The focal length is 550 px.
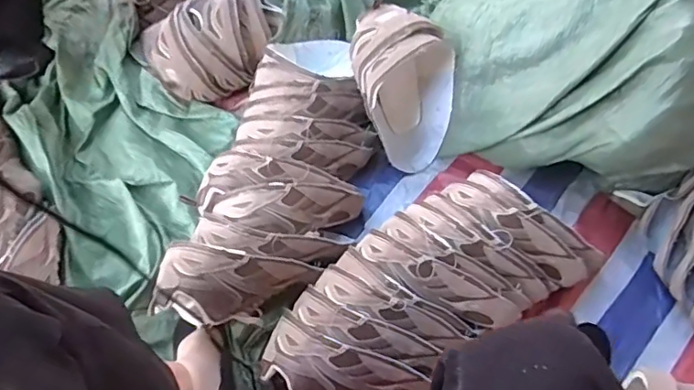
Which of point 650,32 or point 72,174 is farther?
point 72,174

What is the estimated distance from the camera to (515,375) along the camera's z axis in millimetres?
372

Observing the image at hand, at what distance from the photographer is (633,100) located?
30.03 inches

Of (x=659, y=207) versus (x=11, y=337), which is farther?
(x=659, y=207)

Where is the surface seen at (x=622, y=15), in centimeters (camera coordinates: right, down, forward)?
(39.1, -25.6, 78.9)

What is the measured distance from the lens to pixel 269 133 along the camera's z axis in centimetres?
87.0

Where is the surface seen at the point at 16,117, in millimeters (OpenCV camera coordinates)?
(-576, -135, 964)

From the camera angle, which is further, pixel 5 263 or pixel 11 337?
pixel 5 263

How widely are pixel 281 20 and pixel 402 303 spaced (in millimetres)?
560

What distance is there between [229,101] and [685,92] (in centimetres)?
75.3

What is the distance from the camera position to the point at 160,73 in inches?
39.41

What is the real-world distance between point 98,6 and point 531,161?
941mm

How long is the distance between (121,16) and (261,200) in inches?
23.77

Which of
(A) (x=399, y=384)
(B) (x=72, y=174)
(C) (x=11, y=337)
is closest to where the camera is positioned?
(C) (x=11, y=337)

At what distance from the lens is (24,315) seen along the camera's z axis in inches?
16.36

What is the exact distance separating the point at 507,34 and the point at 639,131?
25.4 cm

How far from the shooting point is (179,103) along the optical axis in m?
1.055

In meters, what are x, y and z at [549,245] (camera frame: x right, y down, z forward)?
(0.287, 0.072, 0.785)

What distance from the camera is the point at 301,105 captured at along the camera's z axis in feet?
2.930

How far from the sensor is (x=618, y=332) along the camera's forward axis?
0.877m

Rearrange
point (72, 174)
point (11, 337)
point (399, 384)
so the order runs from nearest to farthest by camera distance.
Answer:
point (11, 337)
point (399, 384)
point (72, 174)

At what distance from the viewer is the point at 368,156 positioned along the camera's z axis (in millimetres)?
960

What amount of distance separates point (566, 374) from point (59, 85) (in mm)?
1020
